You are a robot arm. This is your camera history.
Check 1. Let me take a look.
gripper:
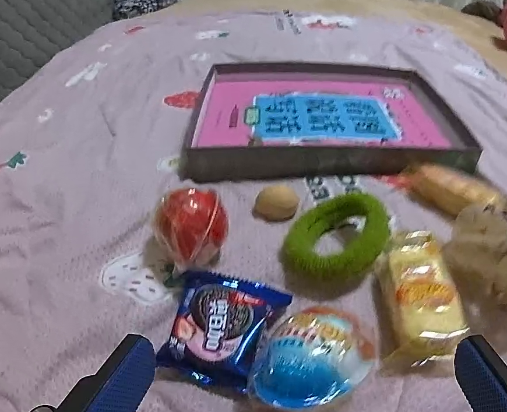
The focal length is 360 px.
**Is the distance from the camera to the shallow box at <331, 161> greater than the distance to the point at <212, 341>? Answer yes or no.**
yes

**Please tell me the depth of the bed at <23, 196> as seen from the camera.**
~12.3 inches

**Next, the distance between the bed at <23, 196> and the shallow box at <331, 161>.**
~12.3 inches

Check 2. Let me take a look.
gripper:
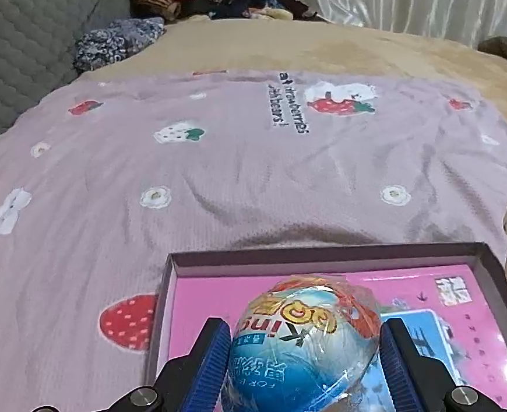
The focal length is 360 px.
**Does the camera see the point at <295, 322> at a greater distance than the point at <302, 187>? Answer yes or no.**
no

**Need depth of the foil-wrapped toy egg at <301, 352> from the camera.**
~4.0 inches

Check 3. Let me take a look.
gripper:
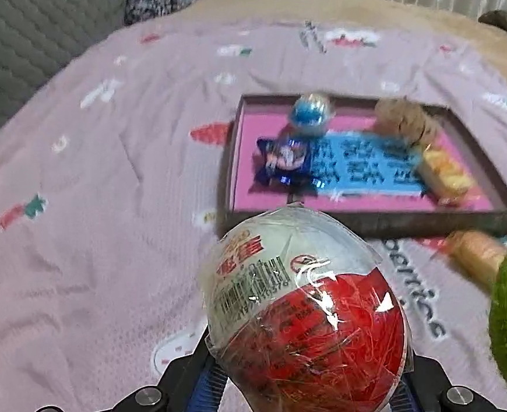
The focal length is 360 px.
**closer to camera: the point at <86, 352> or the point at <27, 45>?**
the point at <86, 352>

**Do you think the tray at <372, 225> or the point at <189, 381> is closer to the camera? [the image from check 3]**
the point at <189, 381>

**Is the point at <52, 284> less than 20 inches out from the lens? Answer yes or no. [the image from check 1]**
yes

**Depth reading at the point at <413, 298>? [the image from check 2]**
~11.4 inches

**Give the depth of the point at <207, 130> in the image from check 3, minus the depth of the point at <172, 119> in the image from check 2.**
-3.2 inches

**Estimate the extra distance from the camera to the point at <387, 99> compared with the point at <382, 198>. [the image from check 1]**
~6.1 inches

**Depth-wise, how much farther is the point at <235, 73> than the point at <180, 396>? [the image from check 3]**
~19.8 inches

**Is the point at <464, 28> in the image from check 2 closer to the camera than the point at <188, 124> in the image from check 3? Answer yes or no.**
no

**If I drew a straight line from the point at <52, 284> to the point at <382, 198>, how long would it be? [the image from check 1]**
~11.2 inches

